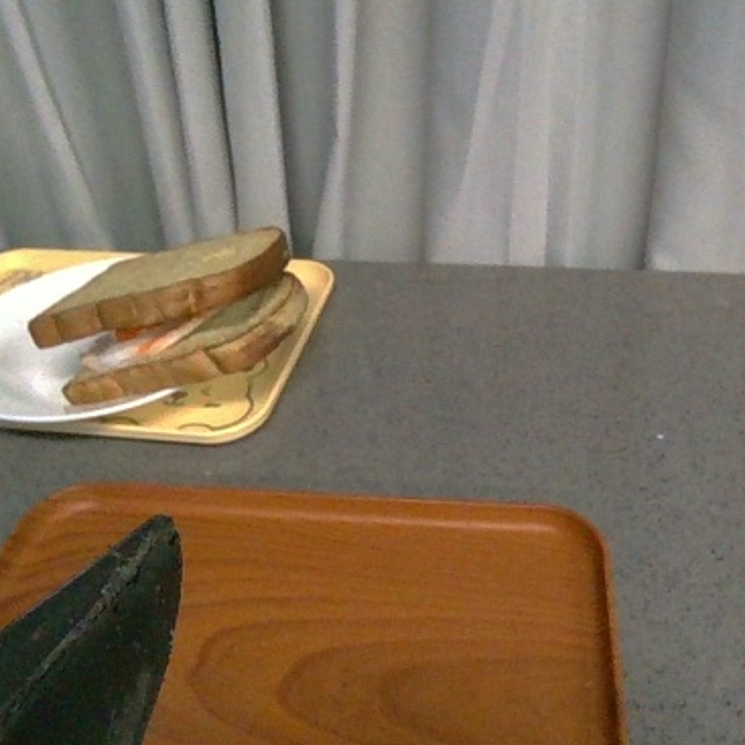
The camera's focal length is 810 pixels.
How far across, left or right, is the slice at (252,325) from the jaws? Roughly 5 inches left for the slice at (252,325).
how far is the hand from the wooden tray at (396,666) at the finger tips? Approximately 11 inches.
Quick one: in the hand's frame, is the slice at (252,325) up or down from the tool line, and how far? It's 6 inches down in the gripper's frame.
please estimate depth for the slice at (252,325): Depth: 19 inches.
